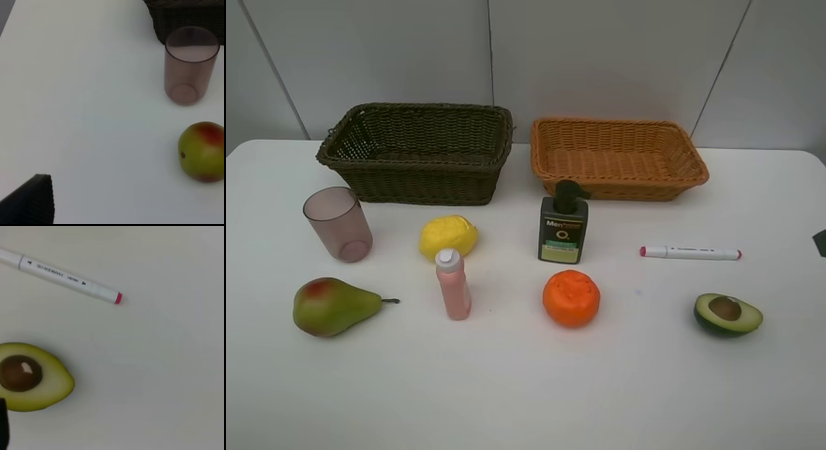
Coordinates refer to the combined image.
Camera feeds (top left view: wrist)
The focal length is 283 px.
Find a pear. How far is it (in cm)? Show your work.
Location: (210, 151)
Edge pixels: (199, 180), (222, 127)
Size in the image = √((222 − 199)² + (180 − 127)²) = 58 px
Real size ≈ 6.0 cm
Depth = focal length × real size ÷ size in the image = 283 × 6.0 ÷ 58 = 29.3 cm
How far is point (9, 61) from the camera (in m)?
0.423
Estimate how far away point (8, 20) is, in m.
0.474
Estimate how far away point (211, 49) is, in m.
0.325
